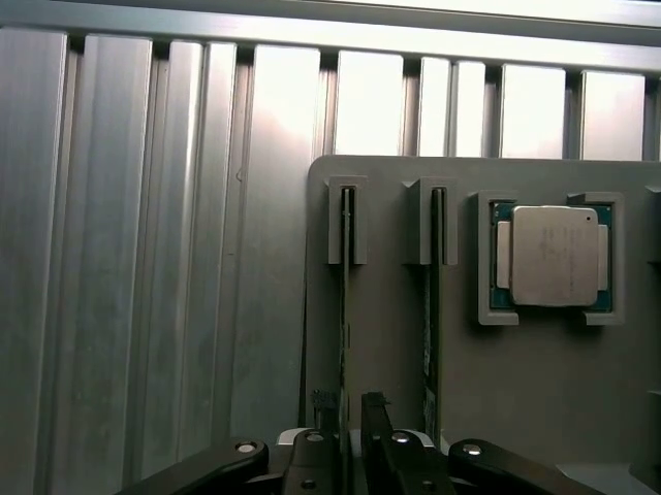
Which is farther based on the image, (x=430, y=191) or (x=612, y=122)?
(x=612, y=122)

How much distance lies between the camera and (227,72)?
0.629 feet

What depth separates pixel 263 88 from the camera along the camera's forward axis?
191 mm

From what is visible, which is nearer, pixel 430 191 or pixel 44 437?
pixel 430 191

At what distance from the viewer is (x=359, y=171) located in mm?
186

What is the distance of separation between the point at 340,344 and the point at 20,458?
0.508ft

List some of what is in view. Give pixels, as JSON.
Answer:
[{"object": "ram", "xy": [343, 308]}]

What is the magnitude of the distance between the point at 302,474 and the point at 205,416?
0.11 meters

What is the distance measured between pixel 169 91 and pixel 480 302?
0.17 m

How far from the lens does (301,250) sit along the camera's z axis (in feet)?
0.62

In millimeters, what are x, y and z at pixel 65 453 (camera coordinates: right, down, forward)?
(-121, 92, 184)

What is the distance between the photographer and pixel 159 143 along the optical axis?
19.0 centimetres

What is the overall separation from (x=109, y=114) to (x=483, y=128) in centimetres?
17.8

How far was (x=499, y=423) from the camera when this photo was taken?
0.600 feet

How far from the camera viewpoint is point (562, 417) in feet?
0.60

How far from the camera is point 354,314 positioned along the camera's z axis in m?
0.18

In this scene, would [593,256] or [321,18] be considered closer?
[593,256]

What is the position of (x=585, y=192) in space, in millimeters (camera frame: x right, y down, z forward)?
(119, -28, 188)
